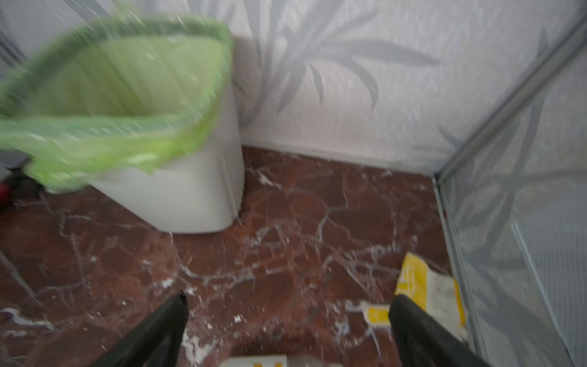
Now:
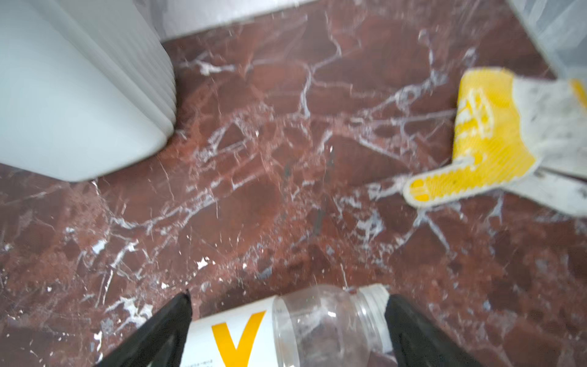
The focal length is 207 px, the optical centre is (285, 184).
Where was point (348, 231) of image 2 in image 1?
[329, 326]
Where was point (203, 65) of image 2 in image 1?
[261, 176]
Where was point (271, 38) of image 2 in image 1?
[309, 176]
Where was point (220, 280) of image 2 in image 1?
[247, 334]
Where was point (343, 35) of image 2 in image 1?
[350, 195]
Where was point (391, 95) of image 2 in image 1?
[369, 247]
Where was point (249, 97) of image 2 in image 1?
[287, 213]
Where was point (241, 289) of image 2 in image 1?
[260, 344]
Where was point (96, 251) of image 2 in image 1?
[164, 286]
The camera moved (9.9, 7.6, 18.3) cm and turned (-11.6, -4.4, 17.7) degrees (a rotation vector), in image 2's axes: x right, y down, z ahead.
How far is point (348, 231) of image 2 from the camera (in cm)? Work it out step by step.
Match in image 1: (329, 326)
Lens distortion: small, but non-square pixels can throw off triangulation
Estimated depth: about 21.3 cm
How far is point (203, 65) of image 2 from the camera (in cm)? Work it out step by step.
Match in image 1: (261, 176)
Lens distortion: small, but non-square pixels can throw off triangulation
Estimated depth: about 35.4 cm
